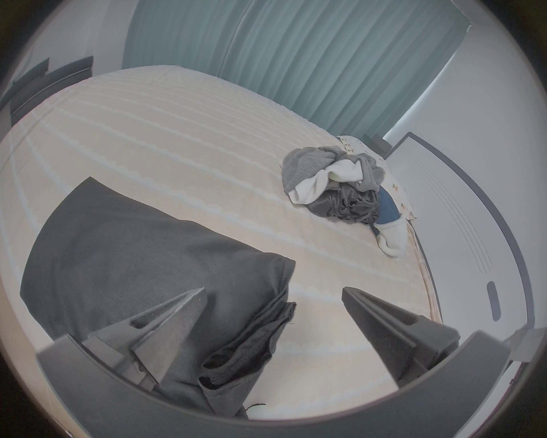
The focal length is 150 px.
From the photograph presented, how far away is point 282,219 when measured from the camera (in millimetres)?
255

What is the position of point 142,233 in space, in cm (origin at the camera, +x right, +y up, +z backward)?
(-14.0, -1.5, -12.8)

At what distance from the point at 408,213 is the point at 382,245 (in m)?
0.550

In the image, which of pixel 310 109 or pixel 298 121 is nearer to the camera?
pixel 298 121

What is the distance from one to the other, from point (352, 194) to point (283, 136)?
359 millimetres

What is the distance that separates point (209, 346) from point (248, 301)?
0.195 feet

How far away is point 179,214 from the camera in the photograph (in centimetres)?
17.5

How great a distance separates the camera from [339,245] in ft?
0.939

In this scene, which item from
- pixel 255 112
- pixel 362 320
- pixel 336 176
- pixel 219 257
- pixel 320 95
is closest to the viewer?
pixel 362 320

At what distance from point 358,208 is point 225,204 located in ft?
0.973

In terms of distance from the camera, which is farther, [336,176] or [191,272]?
[336,176]

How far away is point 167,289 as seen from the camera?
0.371ft

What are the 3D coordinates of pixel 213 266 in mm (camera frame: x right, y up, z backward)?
(-64, -50, -149)

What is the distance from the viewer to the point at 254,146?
14.09 inches

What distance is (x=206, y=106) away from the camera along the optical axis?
1.298 ft

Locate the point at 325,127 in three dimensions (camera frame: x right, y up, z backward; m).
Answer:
(0.524, 0.913, -1.278)

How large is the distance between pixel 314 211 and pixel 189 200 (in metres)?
0.232

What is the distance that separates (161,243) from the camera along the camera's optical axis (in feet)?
0.439

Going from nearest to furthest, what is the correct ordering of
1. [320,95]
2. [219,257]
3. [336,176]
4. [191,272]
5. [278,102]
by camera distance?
[191,272]
[219,257]
[336,176]
[320,95]
[278,102]

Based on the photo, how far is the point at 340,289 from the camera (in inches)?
8.82

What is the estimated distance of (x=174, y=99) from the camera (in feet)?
1.143

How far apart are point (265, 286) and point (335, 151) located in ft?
1.073

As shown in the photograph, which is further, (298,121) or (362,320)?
(298,121)
